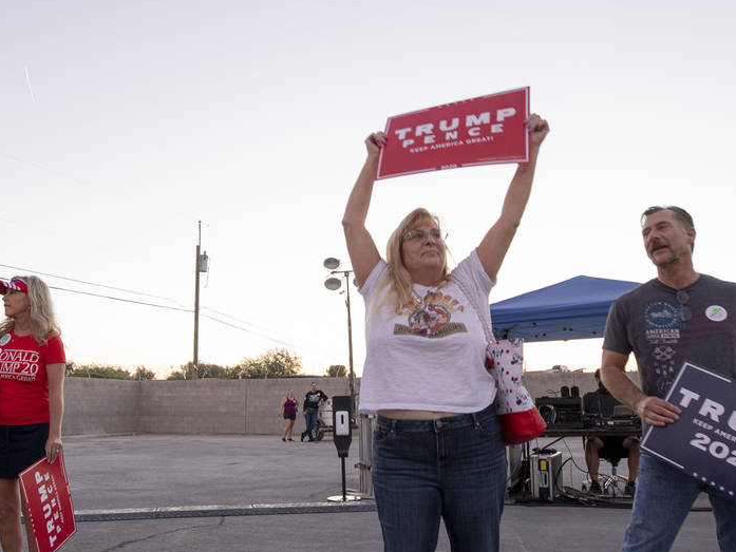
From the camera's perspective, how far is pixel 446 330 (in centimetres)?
228

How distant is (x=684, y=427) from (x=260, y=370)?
67468 mm

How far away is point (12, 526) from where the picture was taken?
3.62 m

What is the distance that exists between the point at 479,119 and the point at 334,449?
1613 centimetres

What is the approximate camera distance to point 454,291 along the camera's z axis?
7.85 ft

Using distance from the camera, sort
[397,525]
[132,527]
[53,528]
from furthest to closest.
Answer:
[132,527]
[53,528]
[397,525]

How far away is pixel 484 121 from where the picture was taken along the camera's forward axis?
2767 mm

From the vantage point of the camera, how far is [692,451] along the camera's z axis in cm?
261

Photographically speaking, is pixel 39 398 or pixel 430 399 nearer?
pixel 430 399

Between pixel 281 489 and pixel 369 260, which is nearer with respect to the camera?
pixel 369 260

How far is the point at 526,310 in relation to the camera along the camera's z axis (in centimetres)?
910

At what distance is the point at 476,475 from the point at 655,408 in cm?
91

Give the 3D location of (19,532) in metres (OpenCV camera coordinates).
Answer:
(-1.96, 1.44, 3.63)

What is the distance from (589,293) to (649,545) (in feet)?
22.5

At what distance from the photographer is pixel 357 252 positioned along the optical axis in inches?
96.8

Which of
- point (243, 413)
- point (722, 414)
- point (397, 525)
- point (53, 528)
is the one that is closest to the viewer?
point (397, 525)

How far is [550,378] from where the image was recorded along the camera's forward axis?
80.3 feet

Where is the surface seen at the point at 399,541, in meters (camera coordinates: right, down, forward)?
(0.10, 0.84, 2.11)

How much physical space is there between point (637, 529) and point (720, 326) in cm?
86

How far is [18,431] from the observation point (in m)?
3.65

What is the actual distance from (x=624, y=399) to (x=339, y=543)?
3.13 m

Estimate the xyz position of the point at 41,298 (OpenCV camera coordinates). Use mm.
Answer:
(-1884, 130, 3854)
